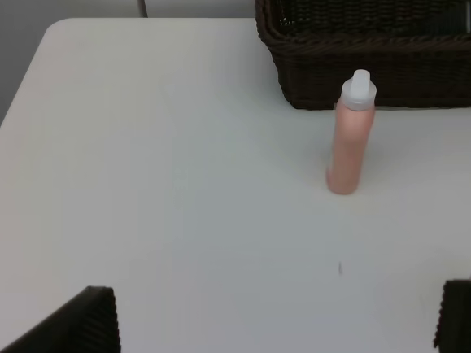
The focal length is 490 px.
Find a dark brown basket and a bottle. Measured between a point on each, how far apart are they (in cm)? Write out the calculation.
Dark brown basket: pixel (324, 29), depth: about 62.3 cm
Bottle: pixel (355, 106), depth: about 39.2 cm
Difference across the image: about 13.0 cm
Depth difference = 62.3 - 39.2 = 23.1 cm
Total distance = sqrt(difference across the image^2 + depth difference^2) = sqrt(13.0^2 + 23.1^2) = 26.5 cm
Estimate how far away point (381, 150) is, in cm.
50.4
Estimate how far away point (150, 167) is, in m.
0.49
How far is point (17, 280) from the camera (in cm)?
40.6
